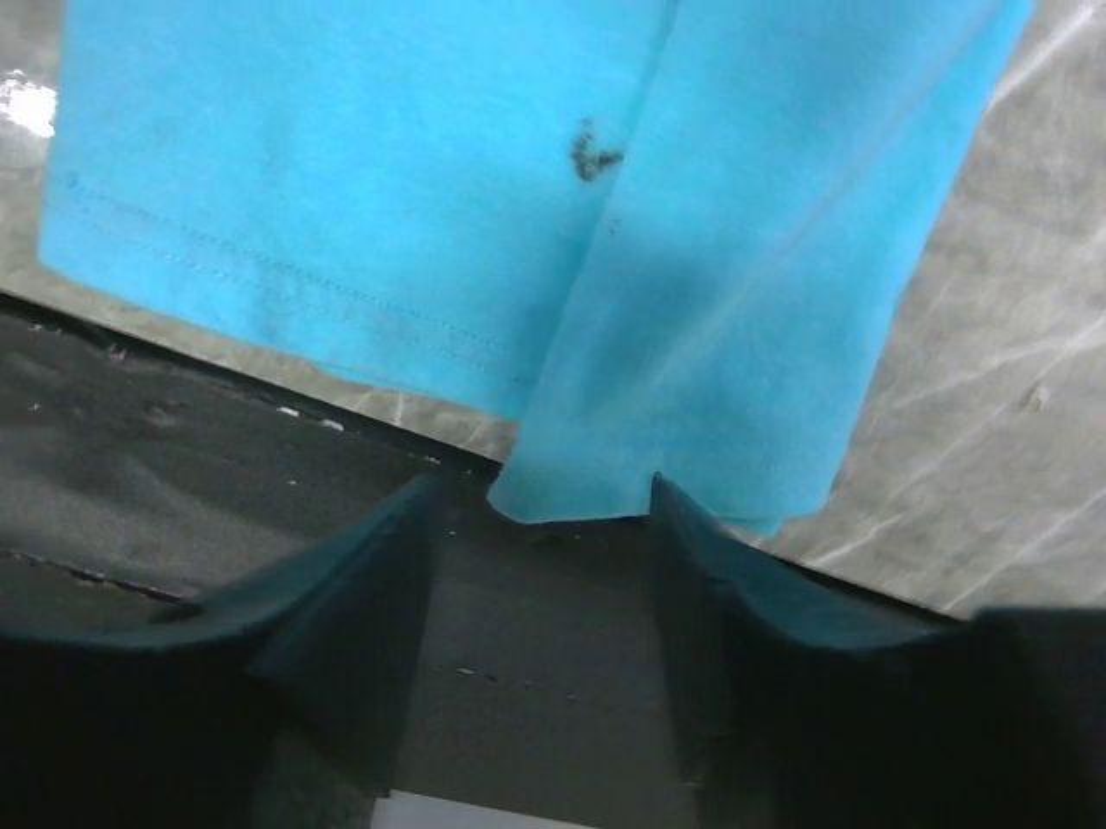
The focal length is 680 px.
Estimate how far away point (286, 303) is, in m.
0.15
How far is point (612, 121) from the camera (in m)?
0.15
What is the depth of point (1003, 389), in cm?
19.0
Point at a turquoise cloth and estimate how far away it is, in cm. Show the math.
Position in the image: (624, 225)
Opposite edges: (45, 263), (915, 263)
Apparent size = 915 - 45 = 870 px
Real size ~ 20.1 cm
Distance from the camera = focal length * real size / apparent size = 680 * 20.1 / 870 = 15.7 cm
